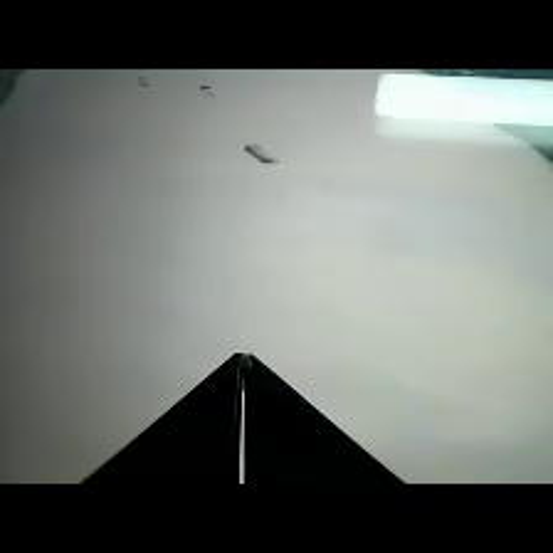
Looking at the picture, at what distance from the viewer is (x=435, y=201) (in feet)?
1.169

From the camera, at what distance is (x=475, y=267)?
348 mm

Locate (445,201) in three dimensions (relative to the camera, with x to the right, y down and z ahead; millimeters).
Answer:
(129, -66, 355)

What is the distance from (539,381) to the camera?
0.334 m

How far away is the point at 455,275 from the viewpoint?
1.150 ft

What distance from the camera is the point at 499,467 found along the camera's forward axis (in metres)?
0.338

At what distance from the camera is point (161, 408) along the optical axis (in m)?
0.398

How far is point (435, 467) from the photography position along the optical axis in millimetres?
348

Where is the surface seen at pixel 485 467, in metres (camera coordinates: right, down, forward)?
(0.147, 0.096, 0.340)

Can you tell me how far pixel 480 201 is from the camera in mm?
349

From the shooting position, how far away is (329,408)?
0.369 m
